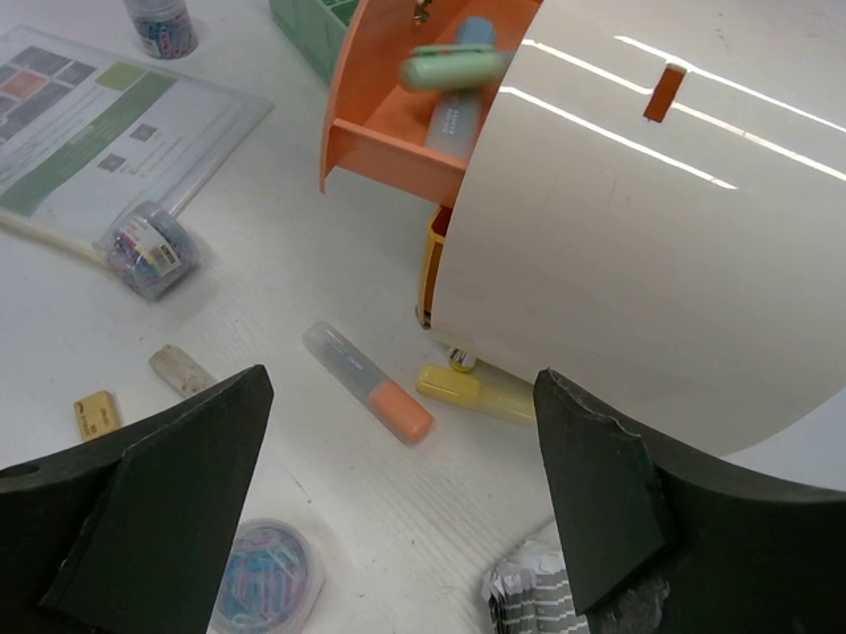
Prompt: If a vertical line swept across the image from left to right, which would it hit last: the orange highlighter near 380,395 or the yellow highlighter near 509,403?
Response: the yellow highlighter

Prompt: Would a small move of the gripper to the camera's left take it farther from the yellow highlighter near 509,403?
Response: yes

